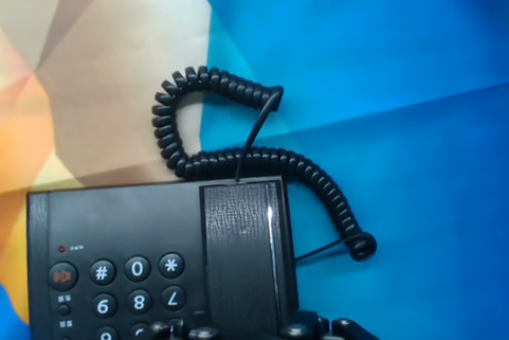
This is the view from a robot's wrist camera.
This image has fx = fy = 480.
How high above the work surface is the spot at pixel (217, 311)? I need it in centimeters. Its height is 2.8 cm.
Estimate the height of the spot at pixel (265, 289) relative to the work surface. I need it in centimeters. Its height is 2.6 cm.
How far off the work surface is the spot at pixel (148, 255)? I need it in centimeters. It's 1.8 cm up.
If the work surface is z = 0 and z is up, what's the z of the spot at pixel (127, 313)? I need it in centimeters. Its height is 2.5 cm.
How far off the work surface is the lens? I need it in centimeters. The camera is at 28.5 cm.
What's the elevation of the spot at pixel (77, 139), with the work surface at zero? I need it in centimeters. Its height is 0.0 cm.
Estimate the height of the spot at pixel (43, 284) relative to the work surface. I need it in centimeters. Its height is 1.7 cm.
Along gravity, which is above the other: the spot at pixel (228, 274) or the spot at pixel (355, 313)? The spot at pixel (228, 274) is higher.
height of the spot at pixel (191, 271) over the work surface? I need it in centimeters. Its height is 2.1 cm.
